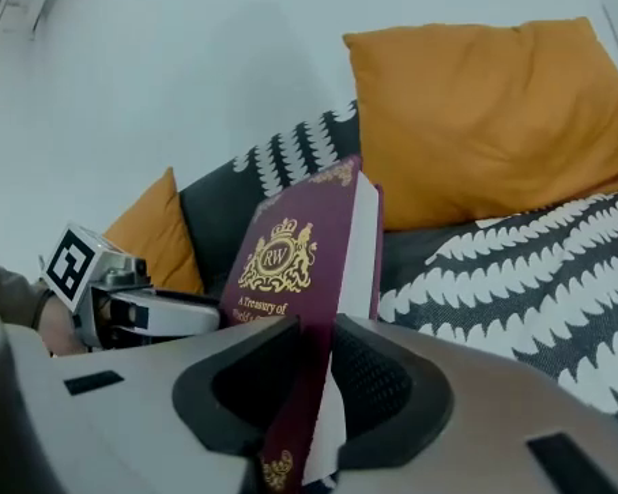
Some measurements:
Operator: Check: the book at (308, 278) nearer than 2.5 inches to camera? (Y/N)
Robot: N
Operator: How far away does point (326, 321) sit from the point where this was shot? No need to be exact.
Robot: 4 inches
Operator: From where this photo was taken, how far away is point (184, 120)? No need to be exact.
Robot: 23 inches
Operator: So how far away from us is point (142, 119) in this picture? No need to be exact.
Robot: 22 inches
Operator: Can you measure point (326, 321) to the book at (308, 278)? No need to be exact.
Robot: 1 inch
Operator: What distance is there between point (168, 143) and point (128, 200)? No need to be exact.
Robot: 13 inches
